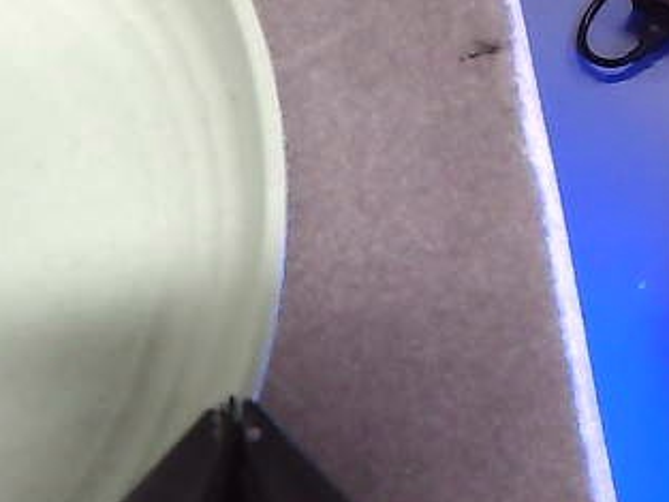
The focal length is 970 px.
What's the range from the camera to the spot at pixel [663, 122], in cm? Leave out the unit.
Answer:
107.1
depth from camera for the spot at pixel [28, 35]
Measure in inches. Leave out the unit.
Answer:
7.1
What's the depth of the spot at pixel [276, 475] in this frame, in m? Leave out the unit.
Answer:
0.106
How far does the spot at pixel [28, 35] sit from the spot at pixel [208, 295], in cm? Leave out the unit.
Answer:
6.5
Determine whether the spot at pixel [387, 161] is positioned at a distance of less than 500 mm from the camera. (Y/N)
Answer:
Y
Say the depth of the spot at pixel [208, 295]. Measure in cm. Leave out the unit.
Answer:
16.1
